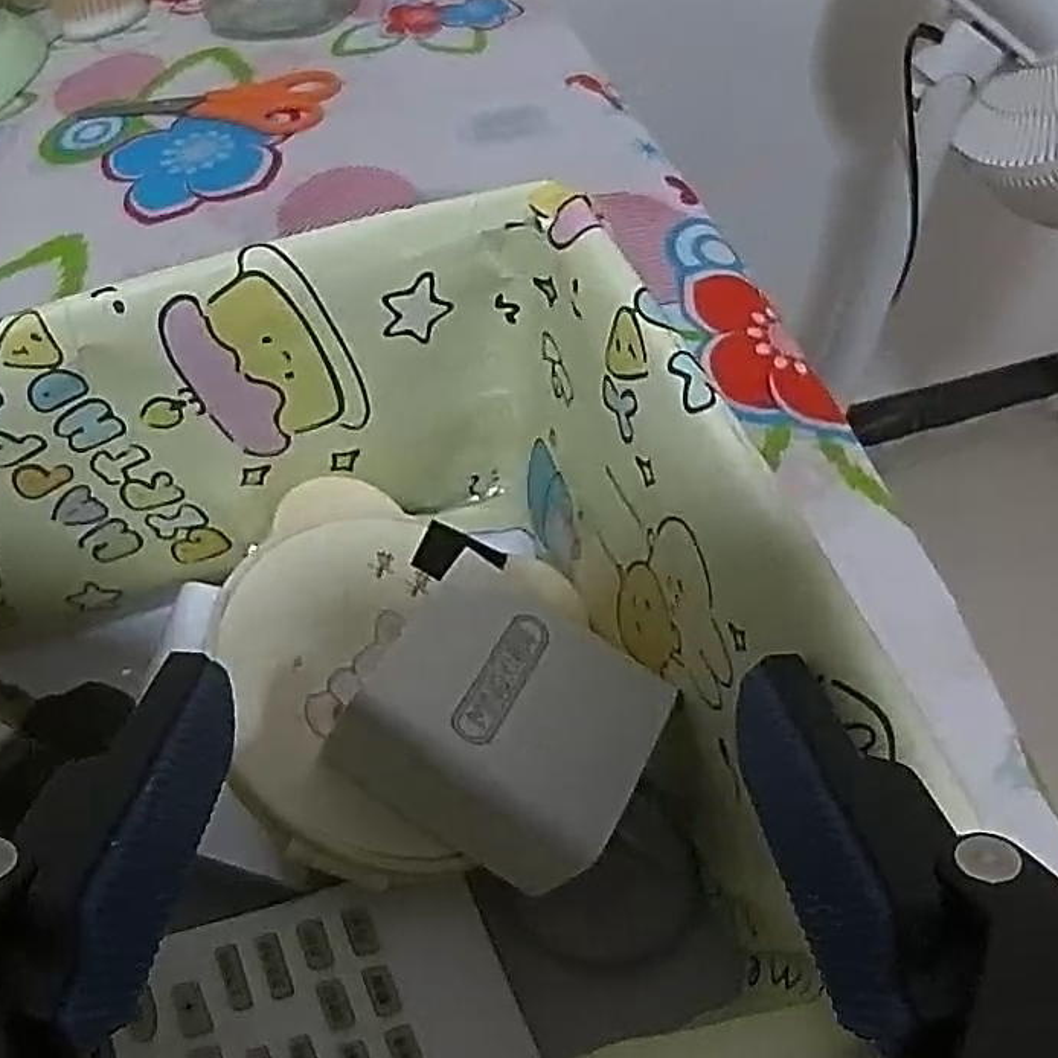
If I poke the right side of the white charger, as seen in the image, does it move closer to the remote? yes
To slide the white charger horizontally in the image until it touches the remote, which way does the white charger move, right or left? left
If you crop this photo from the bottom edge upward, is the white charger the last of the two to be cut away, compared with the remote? yes
